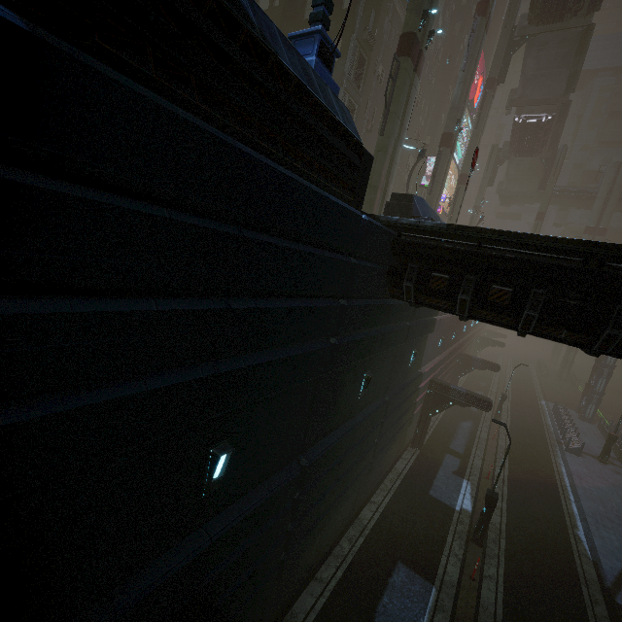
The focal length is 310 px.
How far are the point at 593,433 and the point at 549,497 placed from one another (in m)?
17.8

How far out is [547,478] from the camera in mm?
20594

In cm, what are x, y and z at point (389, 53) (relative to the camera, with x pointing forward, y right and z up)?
(2627, 661, 2171)

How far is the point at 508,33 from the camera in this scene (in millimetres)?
29656

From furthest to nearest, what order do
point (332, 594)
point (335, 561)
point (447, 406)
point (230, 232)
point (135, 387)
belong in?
point (447, 406), point (335, 561), point (332, 594), point (230, 232), point (135, 387)

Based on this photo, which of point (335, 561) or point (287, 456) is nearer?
point (287, 456)

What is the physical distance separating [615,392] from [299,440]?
69.7 m

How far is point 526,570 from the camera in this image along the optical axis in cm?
1316

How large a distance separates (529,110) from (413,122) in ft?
46.3

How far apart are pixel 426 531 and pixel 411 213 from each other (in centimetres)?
1401

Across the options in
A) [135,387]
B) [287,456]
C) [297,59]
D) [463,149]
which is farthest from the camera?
[463,149]

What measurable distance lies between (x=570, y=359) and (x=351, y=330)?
191 ft

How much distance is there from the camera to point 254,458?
597 centimetres

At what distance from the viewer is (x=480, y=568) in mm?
12797

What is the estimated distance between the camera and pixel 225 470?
5168mm

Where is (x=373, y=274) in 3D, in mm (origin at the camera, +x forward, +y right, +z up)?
(7727, 1557, 905)

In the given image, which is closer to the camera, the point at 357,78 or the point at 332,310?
the point at 332,310

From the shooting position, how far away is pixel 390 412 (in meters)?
13.6

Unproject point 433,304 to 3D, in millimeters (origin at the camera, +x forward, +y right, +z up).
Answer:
(8219, 3249, 167)

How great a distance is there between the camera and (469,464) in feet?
66.5

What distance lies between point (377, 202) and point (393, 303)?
29.6 feet

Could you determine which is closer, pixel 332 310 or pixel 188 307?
pixel 188 307

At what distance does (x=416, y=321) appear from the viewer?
1326 cm
